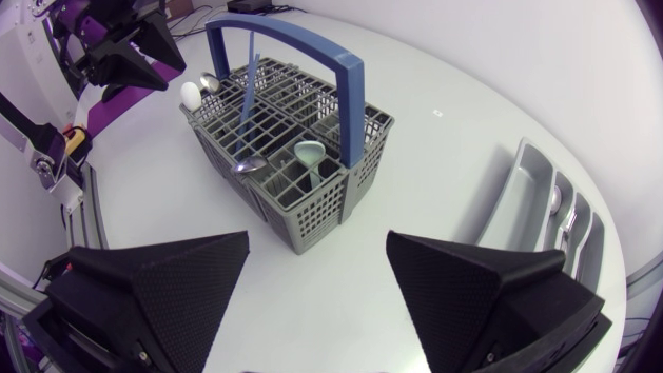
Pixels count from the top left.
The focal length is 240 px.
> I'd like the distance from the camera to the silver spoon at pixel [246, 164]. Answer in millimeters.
~179 millimeters
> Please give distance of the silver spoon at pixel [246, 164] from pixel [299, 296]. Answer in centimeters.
~15.9 centimeters
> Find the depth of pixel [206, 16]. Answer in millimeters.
~881 millimeters
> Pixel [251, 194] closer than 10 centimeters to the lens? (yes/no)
no
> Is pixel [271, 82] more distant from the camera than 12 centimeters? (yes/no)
yes
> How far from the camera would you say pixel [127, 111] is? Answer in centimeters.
~44.0 centimeters
